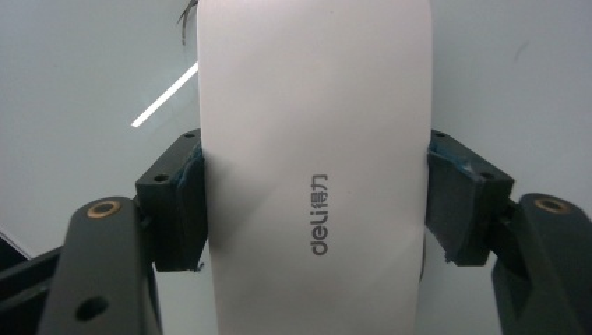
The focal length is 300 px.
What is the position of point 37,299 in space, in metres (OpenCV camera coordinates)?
(-0.054, 0.027, 0.062)

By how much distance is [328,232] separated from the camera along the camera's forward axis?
0.097m

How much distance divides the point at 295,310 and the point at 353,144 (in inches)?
2.30

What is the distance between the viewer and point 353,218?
0.096 meters

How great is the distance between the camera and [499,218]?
0.238ft

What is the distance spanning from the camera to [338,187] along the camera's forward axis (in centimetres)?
9.5

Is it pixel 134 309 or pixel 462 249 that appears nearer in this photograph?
pixel 134 309

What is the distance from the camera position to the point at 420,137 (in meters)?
0.094

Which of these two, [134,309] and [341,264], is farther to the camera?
[341,264]

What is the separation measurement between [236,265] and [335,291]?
34 mm

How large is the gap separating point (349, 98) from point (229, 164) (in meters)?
0.042

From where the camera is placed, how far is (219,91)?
9.2 cm

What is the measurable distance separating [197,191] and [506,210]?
0.082 metres

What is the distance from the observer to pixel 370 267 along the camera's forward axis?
99 millimetres

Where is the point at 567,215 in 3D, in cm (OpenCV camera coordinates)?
(5.8, 1.0, 6.5)

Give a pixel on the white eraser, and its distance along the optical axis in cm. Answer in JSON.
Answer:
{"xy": [314, 168], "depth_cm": 9.4}

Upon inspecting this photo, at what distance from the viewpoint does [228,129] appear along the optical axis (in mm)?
93

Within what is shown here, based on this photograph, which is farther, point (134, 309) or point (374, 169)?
point (374, 169)
